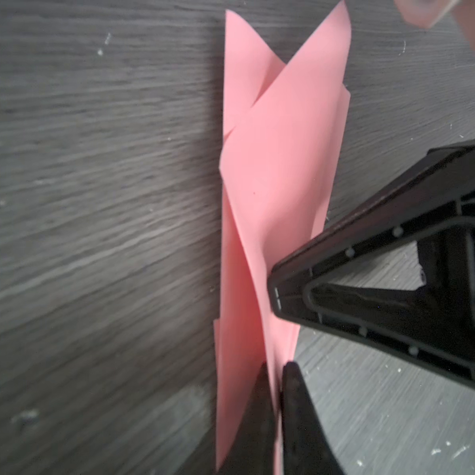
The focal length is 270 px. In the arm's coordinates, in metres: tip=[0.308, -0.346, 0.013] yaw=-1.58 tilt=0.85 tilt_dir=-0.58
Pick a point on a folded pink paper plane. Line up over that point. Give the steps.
Folded pink paper plane: pixel (282, 164)
Going straight down, the gripper lands at: (265, 377)
Offset right in the picture ≈ 0.004 m
Offset up in the picture ≈ 0.078 m
Picture right, in the arm's axes = (cos(yaw), sin(yaw)) = (cos(-1.58), sin(-1.58)) = (-0.009, -1.000)
Picture up, in the arm's axes = (-sin(yaw), cos(yaw)) = (1.000, -0.009)
Move = offset right × picture right + offset up × picture up = 0.004 × (-0.009, -1.000) + 0.078 × (1.000, -0.009) = (0.078, -0.005) m
Target = tip + move = (0.308, -0.346) + (0.078, -0.005) = (0.386, -0.351) m
Length of the move = √(0.078² + (-0.005)²) = 0.078 m
Lined up to begin with (within 0.02 m)? 0.078 ≥ 0.02, so no
